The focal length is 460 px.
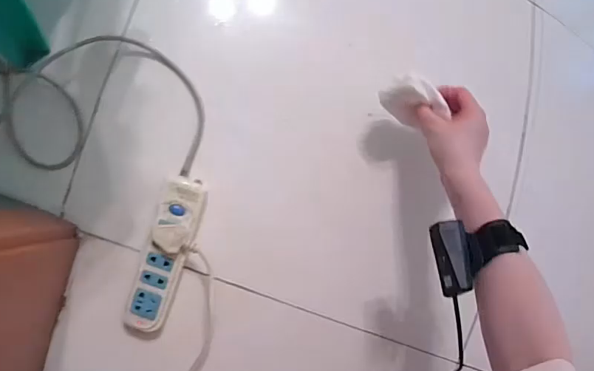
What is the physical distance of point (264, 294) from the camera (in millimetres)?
571

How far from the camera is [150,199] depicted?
21.01 inches

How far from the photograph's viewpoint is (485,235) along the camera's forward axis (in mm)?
427

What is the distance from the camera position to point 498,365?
1.222 feet

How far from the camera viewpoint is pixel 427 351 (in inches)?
23.55

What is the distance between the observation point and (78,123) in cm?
52.8

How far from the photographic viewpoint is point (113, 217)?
1.734ft

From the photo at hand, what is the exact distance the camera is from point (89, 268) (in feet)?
1.703

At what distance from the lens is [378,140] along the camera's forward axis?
1.920 ft
